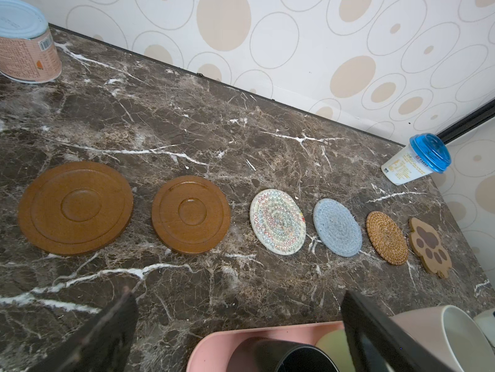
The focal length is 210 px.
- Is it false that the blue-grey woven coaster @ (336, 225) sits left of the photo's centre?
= yes
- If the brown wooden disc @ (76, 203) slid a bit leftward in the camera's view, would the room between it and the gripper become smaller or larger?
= larger
